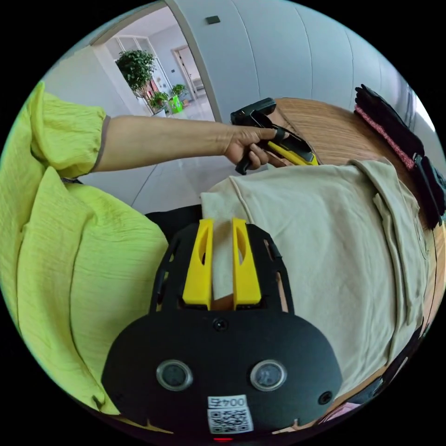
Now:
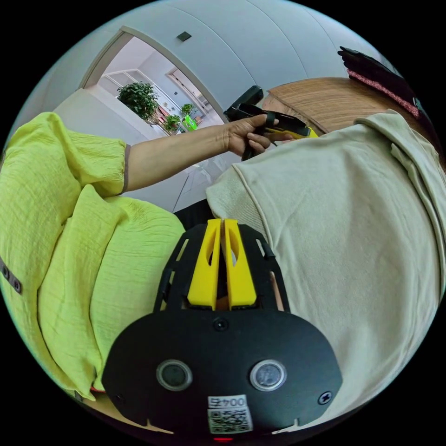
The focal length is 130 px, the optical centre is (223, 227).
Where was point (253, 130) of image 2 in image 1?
[257, 142]
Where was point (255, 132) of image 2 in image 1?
[258, 144]
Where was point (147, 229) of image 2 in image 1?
[123, 240]
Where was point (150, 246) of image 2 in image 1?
[128, 265]
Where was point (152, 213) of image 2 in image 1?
[129, 218]
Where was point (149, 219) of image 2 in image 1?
[124, 226]
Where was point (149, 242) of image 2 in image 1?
[126, 259]
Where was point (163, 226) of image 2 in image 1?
[143, 239]
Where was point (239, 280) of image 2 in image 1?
moved
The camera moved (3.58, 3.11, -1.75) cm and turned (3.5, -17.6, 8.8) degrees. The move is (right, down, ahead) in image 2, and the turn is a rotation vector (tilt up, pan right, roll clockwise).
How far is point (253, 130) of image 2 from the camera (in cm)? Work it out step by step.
In image 1: (257, 142)
Lens distortion: too large to triangulate
Depth ~ 19.6 cm
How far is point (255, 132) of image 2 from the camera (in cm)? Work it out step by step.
In image 1: (258, 144)
Lens distortion: too large to triangulate
Depth ~ 19.9 cm
